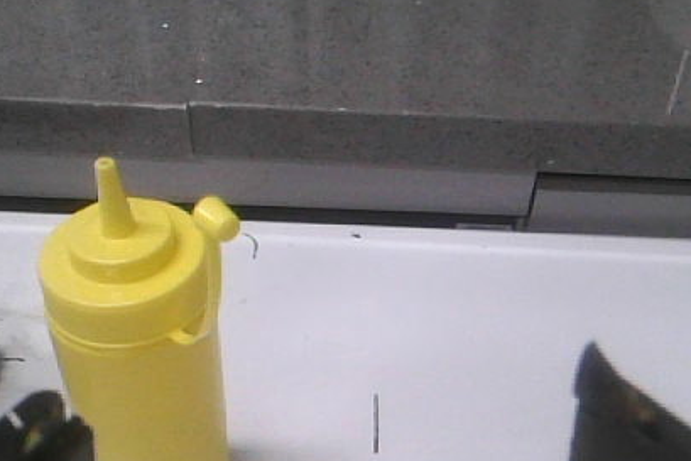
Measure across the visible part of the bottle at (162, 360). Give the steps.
Physical size ~ 6.2 cm
Edges: (58, 357), (220, 362)
Size in pixels = sqrt((220 - 58)**2 + (362 - 357)**2) = 162 px
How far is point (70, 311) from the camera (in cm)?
28.1
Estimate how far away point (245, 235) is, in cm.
55.8
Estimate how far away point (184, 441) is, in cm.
33.0
